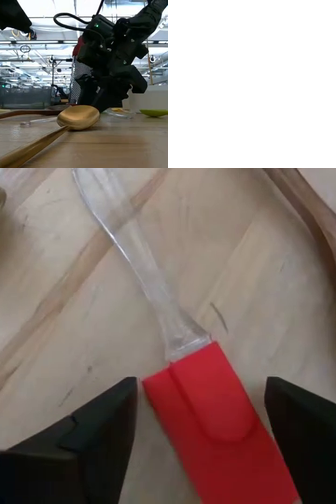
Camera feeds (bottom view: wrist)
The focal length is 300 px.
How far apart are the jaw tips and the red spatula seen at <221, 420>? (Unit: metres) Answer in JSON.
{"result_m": 0.016}
